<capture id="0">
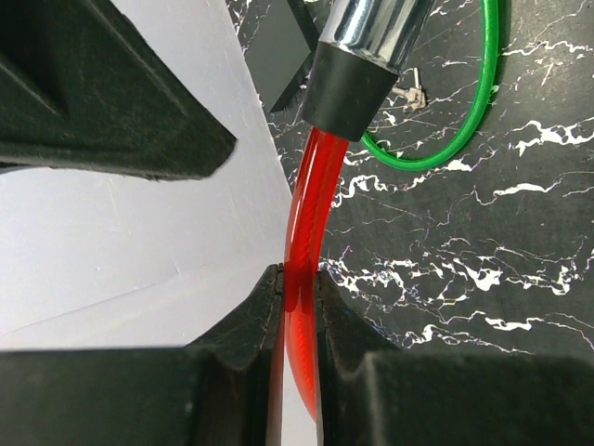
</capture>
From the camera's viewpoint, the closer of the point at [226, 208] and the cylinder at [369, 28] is the cylinder at [369, 28].
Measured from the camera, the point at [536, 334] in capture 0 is 39.6 cm away.
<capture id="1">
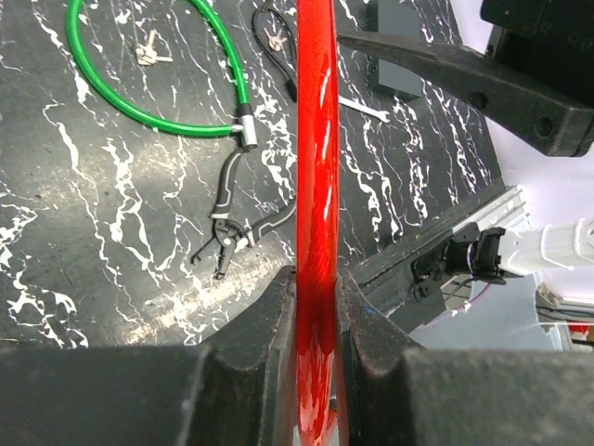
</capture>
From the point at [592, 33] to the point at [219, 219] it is 43.5 cm.
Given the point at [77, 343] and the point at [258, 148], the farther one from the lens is the point at [258, 148].
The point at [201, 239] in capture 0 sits 65.1 cm from the camera.
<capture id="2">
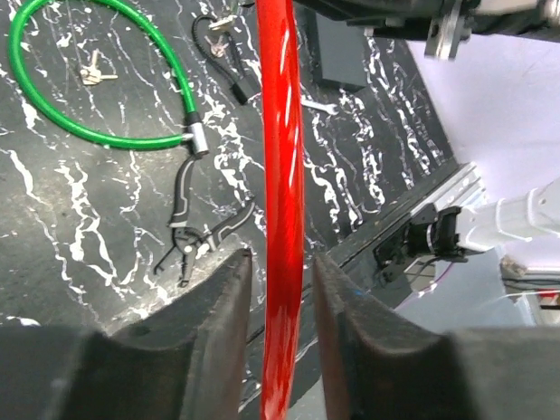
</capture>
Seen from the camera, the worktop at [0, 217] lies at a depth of 41.5 cm.
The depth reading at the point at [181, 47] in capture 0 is 66.7 cm.
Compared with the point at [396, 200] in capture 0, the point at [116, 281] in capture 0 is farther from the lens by 8.7 cm.
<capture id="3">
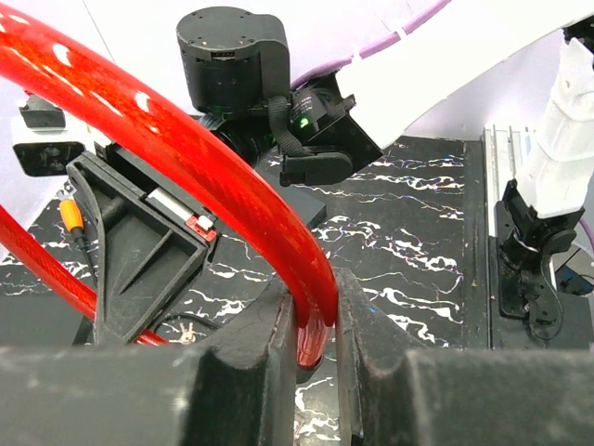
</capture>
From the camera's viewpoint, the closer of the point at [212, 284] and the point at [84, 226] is the point at [212, 284].
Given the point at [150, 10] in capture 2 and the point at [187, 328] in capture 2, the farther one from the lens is the point at [150, 10] in capture 2.
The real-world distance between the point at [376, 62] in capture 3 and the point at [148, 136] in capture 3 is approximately 25.1 cm.
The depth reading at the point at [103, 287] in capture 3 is 23.9 cm.
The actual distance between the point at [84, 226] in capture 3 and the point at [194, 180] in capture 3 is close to 68.6 cm.
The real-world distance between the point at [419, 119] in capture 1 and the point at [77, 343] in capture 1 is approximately 63.3 cm.
